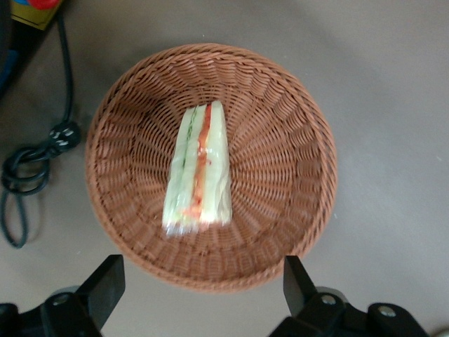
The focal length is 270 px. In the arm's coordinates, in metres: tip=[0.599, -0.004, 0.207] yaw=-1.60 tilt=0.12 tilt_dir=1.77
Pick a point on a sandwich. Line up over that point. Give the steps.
Sandwich: at (198, 171)
Spot straight below the gripper: (227, 199)
Offset right in the picture ≈ -0.027 m
Offset up in the picture ≈ 0.032 m
Picture right, in the arm's axes = (cos(yaw), sin(yaw)) = (cos(-1.60), sin(-1.60)) = (-0.029, -1.000)
Picture up, in the arm's axes = (-sin(yaw), cos(yaw)) = (1.000, -0.029)
Move = offset right · picture right + offset up · picture up = -0.027 · (-0.029, -1.000) + 0.032 · (1.000, -0.029) = (0.033, 0.026) m
Goal = tip + move = (0.599, -0.004) + (0.033, 0.026) = (0.632, 0.022) m
Distance to move = √(0.033² + 0.026²) = 0.042 m
Lined up before the move (within 0.02 m)? 0.042 ≥ 0.02, so no
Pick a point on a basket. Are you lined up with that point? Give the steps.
Basket: at (280, 140)
Spot straight below the gripper: (227, 199)
Offset right in the picture ≈ 0.058 m
Offset up in the picture ≈ 0.056 m
Picture right, in the arm's axes = (cos(yaw), sin(yaw)) = (cos(-1.60), sin(-1.60)) = (-0.029, -1.000)
Picture up, in the arm's axes = (-sin(yaw), cos(yaw)) = (1.000, -0.029)
Move = offset right · picture right + offset up · picture up = 0.058 · (-0.029, -1.000) + 0.056 · (1.000, -0.029) = (0.054, -0.060) m
Goal = tip + move = (0.599, -0.004) + (0.054, -0.060) = (0.653, -0.064) m
Distance to move = √(0.054² + (-0.060)²) = 0.081 m
Lined up (within 0.02 m)? 0.081 ≥ 0.02, so no
